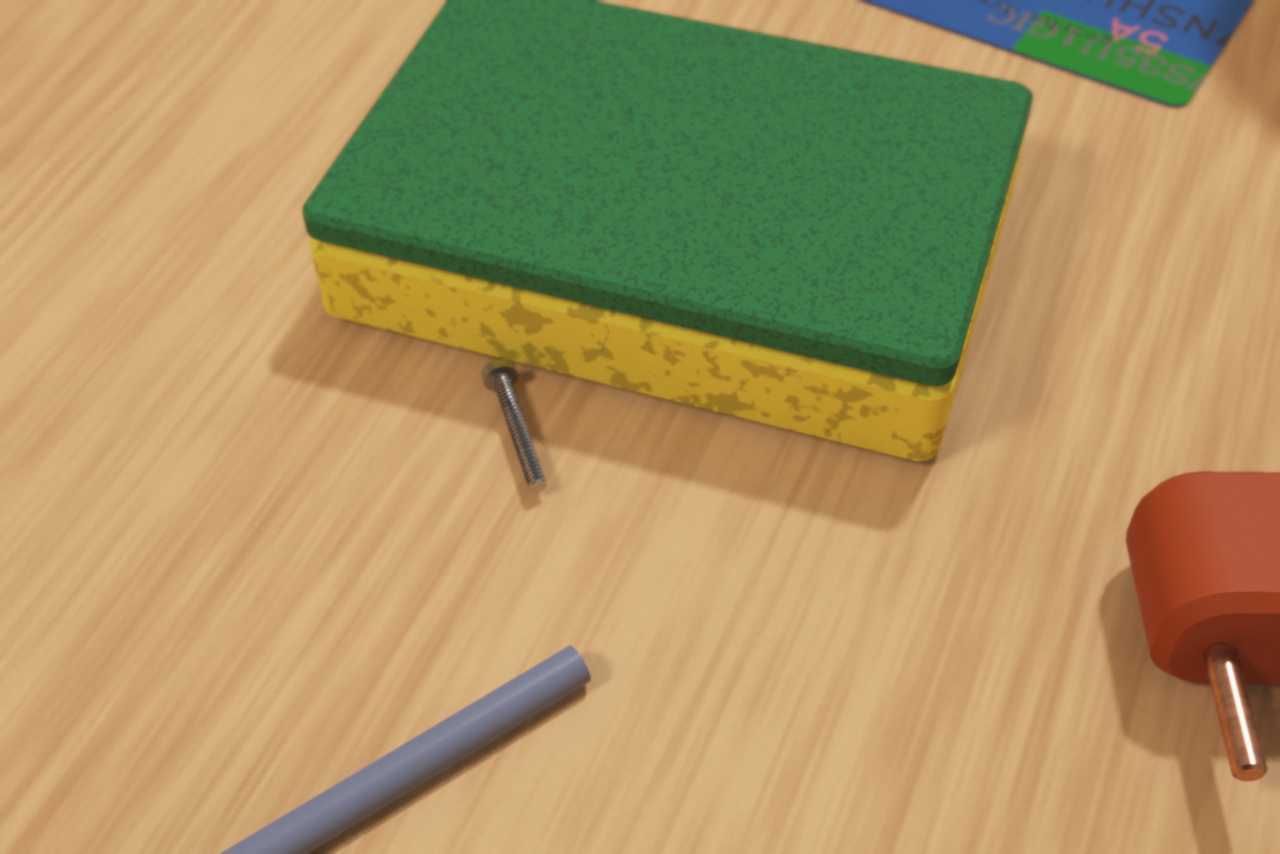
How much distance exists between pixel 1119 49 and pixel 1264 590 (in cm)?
14.3

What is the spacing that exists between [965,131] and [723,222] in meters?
0.04

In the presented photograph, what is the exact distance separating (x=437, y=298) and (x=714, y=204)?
46mm

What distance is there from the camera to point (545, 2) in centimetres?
28.4

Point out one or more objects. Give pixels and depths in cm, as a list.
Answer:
- bolt (503, 384): 25.2 cm

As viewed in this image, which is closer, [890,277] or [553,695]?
[553,695]

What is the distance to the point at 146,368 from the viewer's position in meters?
0.26

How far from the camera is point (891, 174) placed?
253 millimetres

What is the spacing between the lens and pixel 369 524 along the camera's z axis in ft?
0.79

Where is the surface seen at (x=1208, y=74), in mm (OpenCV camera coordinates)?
(110, -68, 307)

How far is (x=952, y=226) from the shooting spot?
0.24 meters

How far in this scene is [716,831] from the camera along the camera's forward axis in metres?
0.21

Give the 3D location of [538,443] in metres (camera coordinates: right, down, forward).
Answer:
(-0.016, 0.003, 0.250)

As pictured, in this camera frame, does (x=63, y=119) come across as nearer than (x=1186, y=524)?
No

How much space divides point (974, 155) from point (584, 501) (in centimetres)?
8.4

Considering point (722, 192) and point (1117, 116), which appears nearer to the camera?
point (722, 192)

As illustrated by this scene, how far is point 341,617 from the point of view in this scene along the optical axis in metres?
0.23

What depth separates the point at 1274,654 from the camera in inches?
8.36
